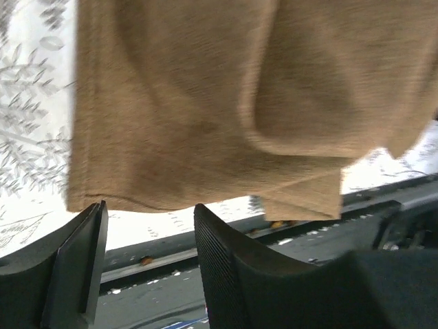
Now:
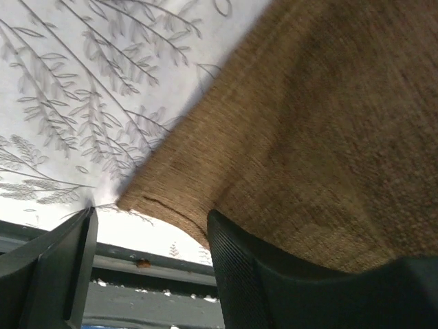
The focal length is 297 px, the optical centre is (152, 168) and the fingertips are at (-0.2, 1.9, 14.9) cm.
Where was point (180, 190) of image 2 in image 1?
[112, 177]
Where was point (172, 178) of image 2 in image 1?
[99, 170]
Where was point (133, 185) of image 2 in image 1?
[71, 189]
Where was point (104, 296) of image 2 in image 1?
[126, 302]
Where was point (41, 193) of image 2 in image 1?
[19, 235]
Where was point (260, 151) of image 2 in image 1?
[149, 116]
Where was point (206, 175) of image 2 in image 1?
[124, 156]
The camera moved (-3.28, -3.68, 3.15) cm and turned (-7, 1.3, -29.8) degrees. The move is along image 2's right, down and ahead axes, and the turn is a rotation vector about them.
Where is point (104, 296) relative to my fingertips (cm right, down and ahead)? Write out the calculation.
In image 1: (126, 302)
Lens distortion: small
Without the rotation = (126, 302) rotated by (7, -1.3, 29.8) degrees = (69, 232)
Disparity in y = 232 - 296 = -64 px
Pixels from centre = 232 - 168 = 64 px
Depth = (focal length * move down - pixels from centre * move ahead) / disparity = (297 * (-3.68) - 64 * 3.15) / (-64) = (-1092.96 - 201.6) / (-64) = -1294.56 / (-64) = 20.2 cm
Right of the camera = (x - centre x) * depth / focal length = (104 - 152) * 20.2 / 297 = -3.3 cm
Down from the camera = (y - centre y) * depth / focal length = (296 - 168) * 20.2 / 297 = 8.7 cm
Offset = (right, down, depth) - fingertips = (-3.3, 8.7, 20.2) - (-0.2, 1.9, 14.9) = (-3.1, 6.8, 5.3) cm
If I closed now, would that point be between the fingertips? no
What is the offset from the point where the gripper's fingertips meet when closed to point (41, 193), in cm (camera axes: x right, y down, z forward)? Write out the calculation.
In image 1: (19, 235)
Lens distortion: small
Without the rotation = (19, 235) rotated by (7, -1.3, 29.8) degrees = (5, 123)
Disparity in y = 123 - 193 = -70 px
Pixels from centre = 123 - 168 = -45 px
Depth = (focal length * move down - pixels from centre * move ahead) / disparity = (297 * (-3.68) - (-45) * 3.15) / (-70) = (-1092.96 - (-141.75)) / (-70) = -951.21 / (-70) = 13.6 cm
Right of the camera = (x - centre x) * depth / focal length = (41 - 152) * 13.6 / 297 = -5.1 cm
Down from the camera = (y - centre y) * depth / focal length = (193 - 168) * 13.6 / 297 = 1.1 cm
Offset = (right, down, depth) - fingertips = (-5.1, 1.1, 13.6) - (-0.2, 1.9, 14.9) = (-4.9, -0.8, -1.3) cm
If I closed now, would that point be between the fingertips? maybe
